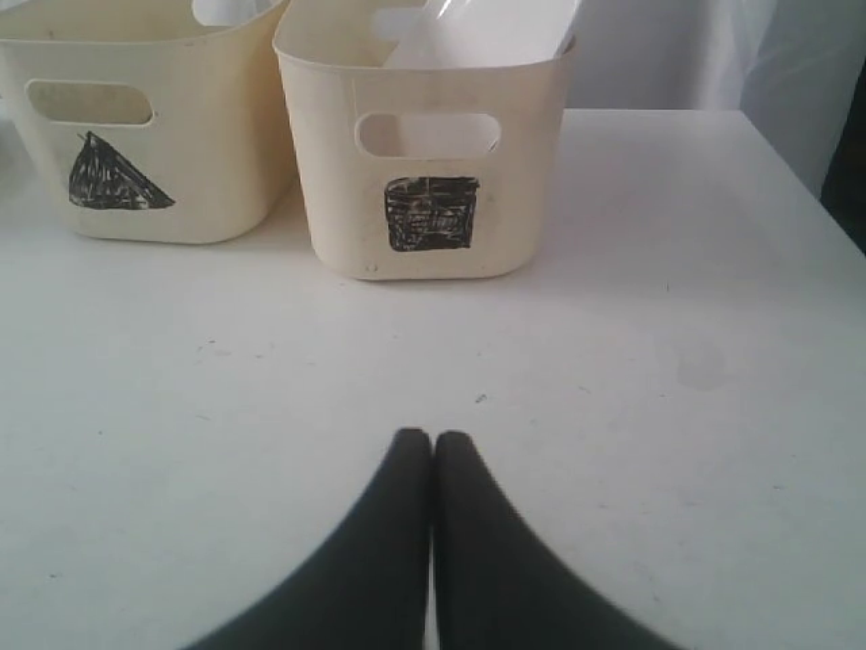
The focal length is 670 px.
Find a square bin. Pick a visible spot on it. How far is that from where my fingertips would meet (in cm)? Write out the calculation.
Where the fingertips would meet: at (428, 474), depth ≈ 12.0 cm
Square bin: at (426, 190), depth ≈ 39.5 cm
Ahead = object depth - fingertip depth = 39.5 - 12.0 = 27.5 cm
Right of the fingertips ≈ -0.2 cm
Down from the fingertips ≈ -9.5 cm
Distance = √(ahead² + right² + down²) = √(27.5² + (-0.2)² + (-9.5)²) = 29.1 cm
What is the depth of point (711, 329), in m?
0.387
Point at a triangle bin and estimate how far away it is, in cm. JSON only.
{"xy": [137, 150], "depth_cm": 42.4}
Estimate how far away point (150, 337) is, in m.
0.399
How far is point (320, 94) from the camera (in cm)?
36.3
